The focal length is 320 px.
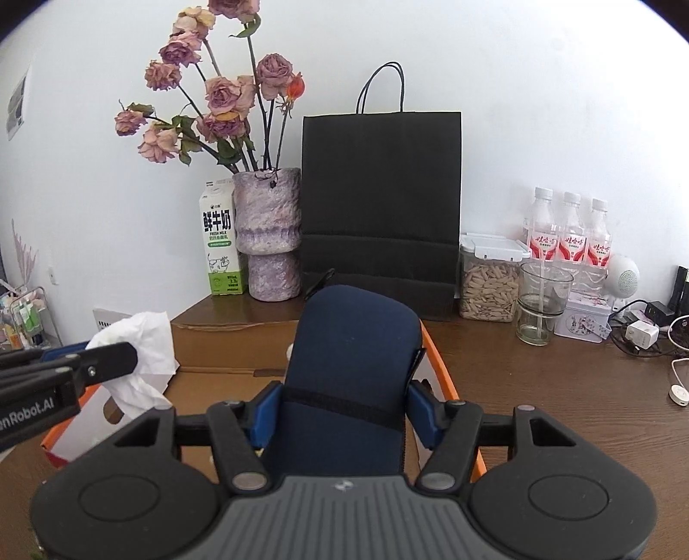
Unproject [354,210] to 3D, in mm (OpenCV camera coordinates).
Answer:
(14, -156, 482)

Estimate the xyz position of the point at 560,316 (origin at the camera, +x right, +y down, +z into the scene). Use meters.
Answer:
(0.335, 0.008, 0.418)

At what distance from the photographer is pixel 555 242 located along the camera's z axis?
17.91 inches

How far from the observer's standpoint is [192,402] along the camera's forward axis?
12.78 inches

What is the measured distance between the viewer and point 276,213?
51.4 cm

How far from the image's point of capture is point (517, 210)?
1.637ft

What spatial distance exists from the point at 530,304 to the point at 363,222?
0.284 metres

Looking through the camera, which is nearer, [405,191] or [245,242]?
[405,191]

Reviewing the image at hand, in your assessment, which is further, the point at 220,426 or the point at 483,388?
the point at 483,388

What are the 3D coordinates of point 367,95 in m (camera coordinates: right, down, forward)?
(0.039, -0.381, 0.473)

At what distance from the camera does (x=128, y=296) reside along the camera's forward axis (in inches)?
34.56

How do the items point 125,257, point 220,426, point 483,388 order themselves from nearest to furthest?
point 220,426 < point 483,388 < point 125,257

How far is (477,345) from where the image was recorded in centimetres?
42.9

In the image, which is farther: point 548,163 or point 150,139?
point 548,163

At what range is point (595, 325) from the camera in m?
0.399

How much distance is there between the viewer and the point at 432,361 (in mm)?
278

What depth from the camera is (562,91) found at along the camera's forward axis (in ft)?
1.229

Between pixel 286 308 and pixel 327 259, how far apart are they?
0.120 m

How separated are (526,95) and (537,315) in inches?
15.42

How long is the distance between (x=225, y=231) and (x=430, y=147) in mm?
401

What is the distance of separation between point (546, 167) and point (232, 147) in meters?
0.560

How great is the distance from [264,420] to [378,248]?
41.9 centimetres

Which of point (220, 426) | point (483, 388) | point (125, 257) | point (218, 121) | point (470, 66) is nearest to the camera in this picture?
point (220, 426)
